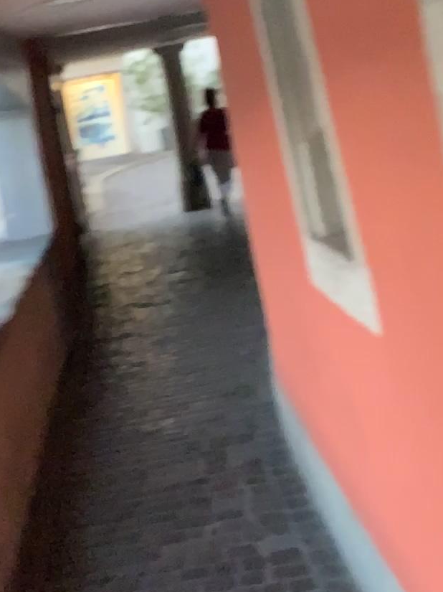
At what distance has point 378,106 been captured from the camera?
1.96 m

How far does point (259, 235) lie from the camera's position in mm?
3527

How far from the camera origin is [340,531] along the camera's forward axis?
3079 mm

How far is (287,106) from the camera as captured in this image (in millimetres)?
3172

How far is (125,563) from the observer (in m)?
3.58

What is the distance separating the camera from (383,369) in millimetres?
2315

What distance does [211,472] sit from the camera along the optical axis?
4240mm

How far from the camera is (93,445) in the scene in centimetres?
473

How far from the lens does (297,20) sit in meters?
2.79
